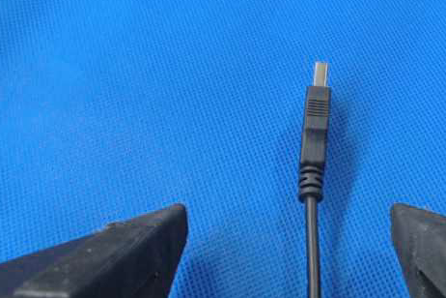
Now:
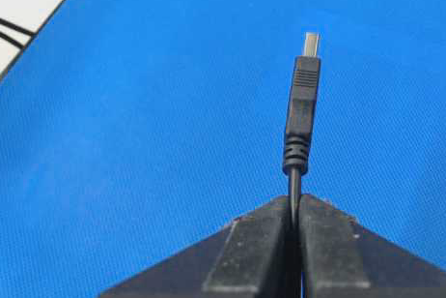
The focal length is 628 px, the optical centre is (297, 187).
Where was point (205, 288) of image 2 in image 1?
on the gripper
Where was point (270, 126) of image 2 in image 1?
[290, 48]
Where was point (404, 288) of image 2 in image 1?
on the gripper
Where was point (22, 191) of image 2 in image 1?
out of view
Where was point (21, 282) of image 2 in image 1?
out of view
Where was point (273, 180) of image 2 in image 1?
[294, 108]
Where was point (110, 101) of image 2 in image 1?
[96, 23]
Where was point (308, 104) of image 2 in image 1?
moved
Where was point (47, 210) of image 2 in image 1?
[12, 143]
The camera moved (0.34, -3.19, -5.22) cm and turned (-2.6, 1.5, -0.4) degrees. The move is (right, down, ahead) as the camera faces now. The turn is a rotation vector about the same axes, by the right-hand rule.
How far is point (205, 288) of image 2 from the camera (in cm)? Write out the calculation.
In image 1: it moves with the camera, so can't triangulate
Estimated depth: about 9.8 cm
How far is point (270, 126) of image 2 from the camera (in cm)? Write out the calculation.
In image 1: (290, 48)
Lens distortion: small
Without the rotation = (290, 48) rotated by (2.6, -1.5, 0.4) degrees = (274, 18)
Disparity in y = 18 - 126 = -108 px
Pixels from centre = 18 - 187 = -169 px
Depth = (focal length * move down - pixels from centre * move ahead) / disparity = (628 * (-3.19) - (-169) * (-5.22)) / (-108) = (-2003.32 - 882.18) / (-108) = -2885.5 / (-108) = 26.7 cm
